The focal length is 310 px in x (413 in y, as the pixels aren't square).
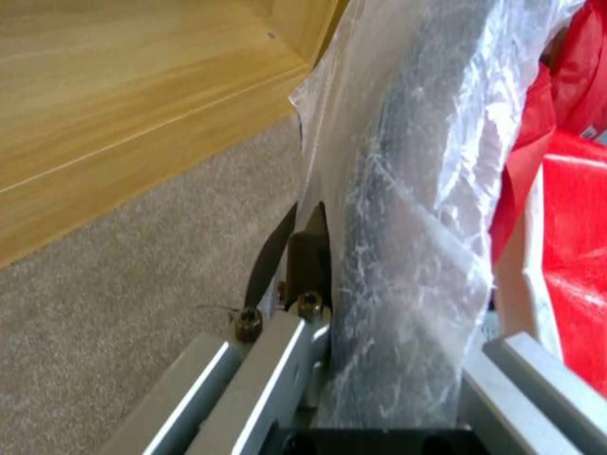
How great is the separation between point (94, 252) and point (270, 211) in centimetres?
24.8

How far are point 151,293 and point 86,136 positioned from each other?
6.11 inches

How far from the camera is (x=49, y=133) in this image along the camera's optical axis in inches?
13.14

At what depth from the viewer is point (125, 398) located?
0.328 m

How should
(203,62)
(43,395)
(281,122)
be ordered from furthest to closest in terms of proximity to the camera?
(281,122)
(203,62)
(43,395)

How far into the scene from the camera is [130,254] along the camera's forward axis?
1.290ft

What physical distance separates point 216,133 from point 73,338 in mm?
278

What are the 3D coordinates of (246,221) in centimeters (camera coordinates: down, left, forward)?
(-0.9, 8.4, 48.3)

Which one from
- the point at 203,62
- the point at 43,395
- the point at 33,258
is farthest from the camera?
the point at 203,62

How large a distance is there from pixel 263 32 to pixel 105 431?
1.683 ft

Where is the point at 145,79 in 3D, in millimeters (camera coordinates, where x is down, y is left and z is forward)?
(-152, 210, 415)

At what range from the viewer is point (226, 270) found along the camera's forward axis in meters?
0.437

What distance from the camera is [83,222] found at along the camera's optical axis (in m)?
0.384

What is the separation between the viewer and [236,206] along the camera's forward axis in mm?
487

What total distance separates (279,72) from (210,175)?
0.180 meters

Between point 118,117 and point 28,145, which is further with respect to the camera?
point 118,117

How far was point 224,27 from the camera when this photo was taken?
1.732ft

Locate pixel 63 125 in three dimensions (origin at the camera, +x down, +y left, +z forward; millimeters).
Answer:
(-88, 267, 344)

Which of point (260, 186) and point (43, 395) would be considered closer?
point (43, 395)

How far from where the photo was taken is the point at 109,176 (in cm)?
38.0

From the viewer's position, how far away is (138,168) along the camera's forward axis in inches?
16.05

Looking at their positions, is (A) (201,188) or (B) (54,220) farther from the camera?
(A) (201,188)

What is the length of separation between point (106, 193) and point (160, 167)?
74 millimetres
